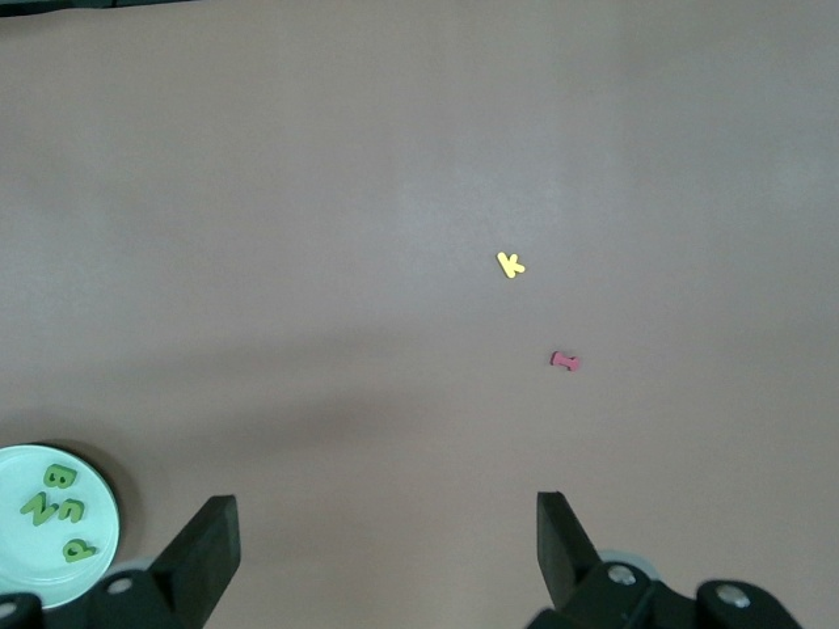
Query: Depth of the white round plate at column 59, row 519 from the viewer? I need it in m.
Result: Depth: 0.608 m.
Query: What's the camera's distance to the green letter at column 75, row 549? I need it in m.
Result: That's 0.609 m.
